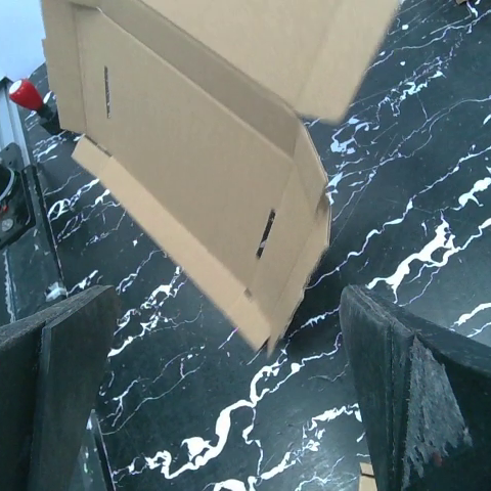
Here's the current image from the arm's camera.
Input: Does the cardboard located at <183, 92> lie on the left-hand or right-hand side of the gripper?
Output: left
Input: Suppose you drive the end effector forward by 0.1m. Would you still come up short of the cardboard located at <183, 92>?
Output: yep
